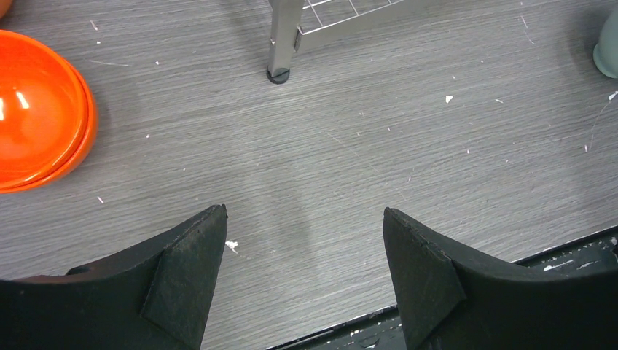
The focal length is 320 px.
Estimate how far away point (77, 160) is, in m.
0.234
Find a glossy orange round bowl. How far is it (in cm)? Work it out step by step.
Location: (44, 103)
Endpoints: (44, 45), (44, 177)
Apparent size = 177 - 45 = 132 px
Physical size ≈ 9.3 cm
Depth = focal length · physical size / apparent size = 320 · 9.3 / 132 = 22.5 cm
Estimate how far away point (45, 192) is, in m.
0.269
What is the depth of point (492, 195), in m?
0.343
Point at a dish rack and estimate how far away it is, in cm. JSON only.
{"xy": [312, 32], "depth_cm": 25.1}
